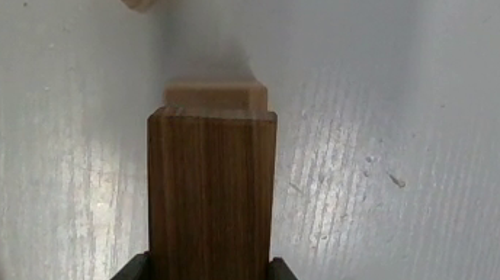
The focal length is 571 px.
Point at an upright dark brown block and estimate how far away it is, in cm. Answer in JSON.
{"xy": [212, 224], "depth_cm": 13.5}
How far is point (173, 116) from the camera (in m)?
0.13
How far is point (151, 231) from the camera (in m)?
0.14
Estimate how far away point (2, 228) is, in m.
0.20
